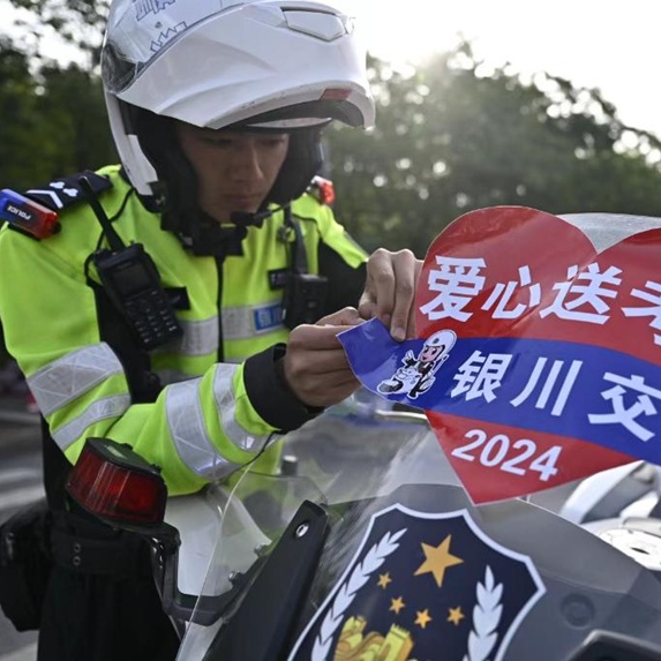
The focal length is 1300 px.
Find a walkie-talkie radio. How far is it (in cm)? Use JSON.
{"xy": [134, 284], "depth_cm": 148.6}
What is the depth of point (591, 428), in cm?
98.8
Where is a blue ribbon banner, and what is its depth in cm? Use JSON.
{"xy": [609, 413], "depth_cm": 99.7}
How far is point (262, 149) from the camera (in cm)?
160.6
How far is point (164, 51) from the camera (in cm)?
149.6
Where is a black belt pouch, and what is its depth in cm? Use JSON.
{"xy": [22, 565], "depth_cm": 164.2}
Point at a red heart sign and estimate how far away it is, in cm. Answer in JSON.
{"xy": [614, 310], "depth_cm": 108.0}
